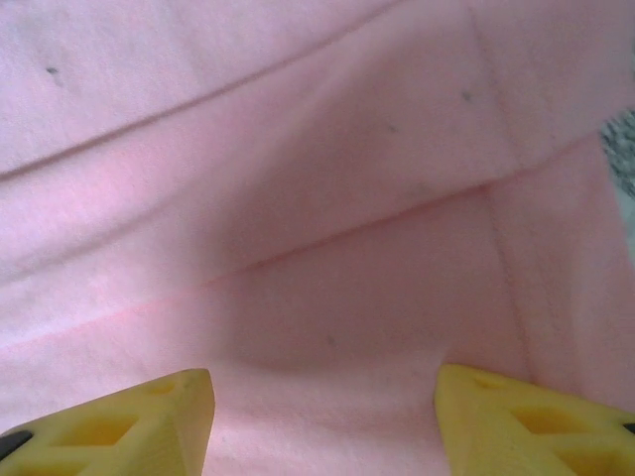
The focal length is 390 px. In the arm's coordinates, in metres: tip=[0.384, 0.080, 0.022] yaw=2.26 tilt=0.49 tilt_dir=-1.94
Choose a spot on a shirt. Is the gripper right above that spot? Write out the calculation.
Shirt: pixel (317, 199)
Spot straight below the gripper: (333, 372)
Error right in the picture ≈ -0.003 m
Error up in the picture ≈ 0.045 m
Picture right, in the arm's axes = (cos(yaw), sin(yaw)) = (cos(2.26), sin(2.26)) = (-0.636, 0.772)
Picture up, in the arm's axes = (-sin(yaw), cos(yaw)) = (-0.772, -0.636)
Move = error right · picture right + error up · picture up = -0.003 · (-0.636, 0.772) + 0.045 · (-0.772, -0.636) = (-0.033, -0.031) m
Target = tip + move = (0.384, 0.080) + (-0.033, -0.031) = (0.351, 0.049) m
Distance to move = √((-0.033)² + (-0.031)²) = 0.045 m
Lined up (within 0.02 m)? 0.045 ≥ 0.02, so no
